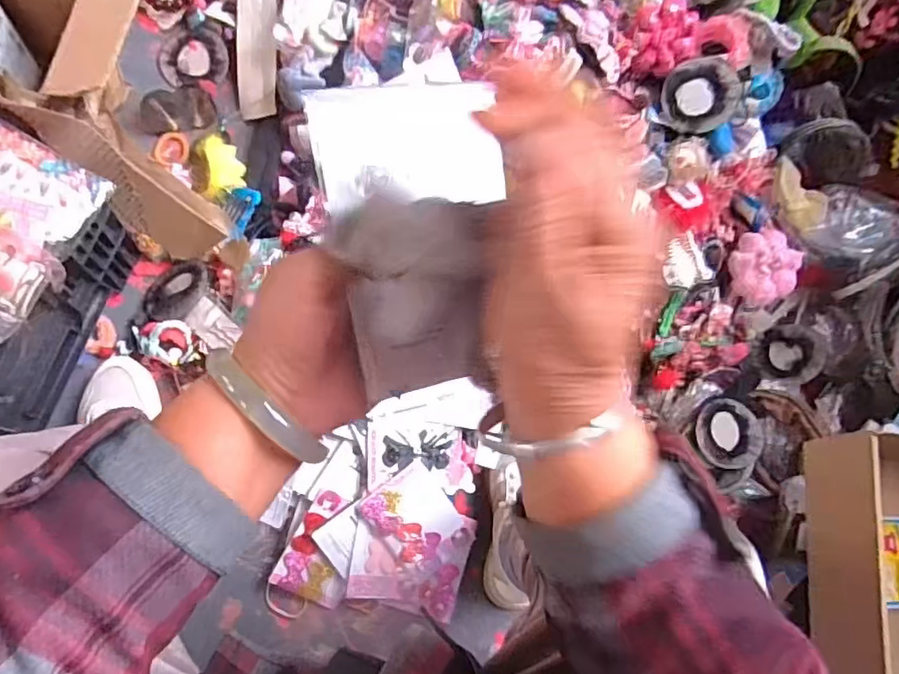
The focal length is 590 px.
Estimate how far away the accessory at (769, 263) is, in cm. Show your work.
Endpoints: (765, 228), (765, 308)
Real span ~ 11.2 cm
Span in the image = 308 - 228 = 80 px
Depth = focal length * real span / span in the image = 590 * 11.2 / 80 = 82.6 cm
